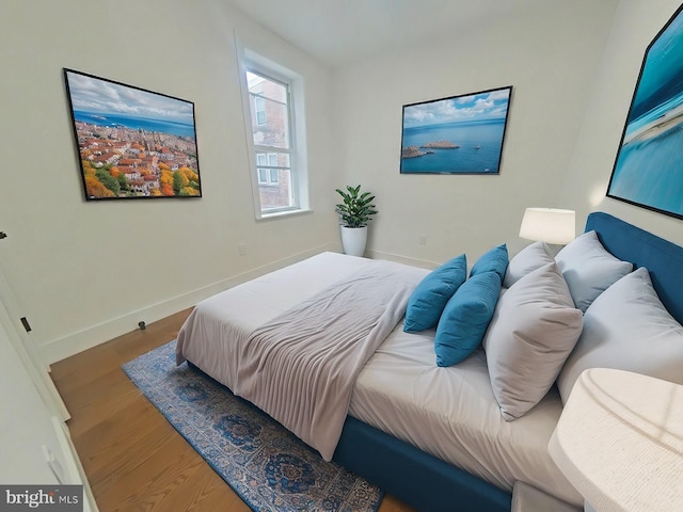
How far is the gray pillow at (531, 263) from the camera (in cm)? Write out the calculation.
Opposite edges: (502, 285), (553, 255)
True size: about 30.3 cm
Size in pixels = sqrt((553 - 502)^2 + (285 - 255)^2) = 59 px
Focal length: about 260 px
Distance = focal length * true size / size in pixels = 260 * 30.3 / 59 = 133.5 cm
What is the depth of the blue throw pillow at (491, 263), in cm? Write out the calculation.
Opposite edges: (472, 267), (508, 267)
True size: about 19.9 cm
Size in pixels = 508 - 472 = 36 px
Distance = focal length * true size / size in pixels = 260 * 19.9 / 36 = 143.7 cm
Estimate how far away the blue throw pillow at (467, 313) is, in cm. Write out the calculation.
Opposite edges: (485, 271), (445, 367)
True size: about 40.8 cm
Size in pixels = sqrt((485 - 445)^2 + (367 - 271)^2) = 104 px
Distance = focal length * true size / size in pixels = 260 * 40.8 / 104 = 102.0 cm
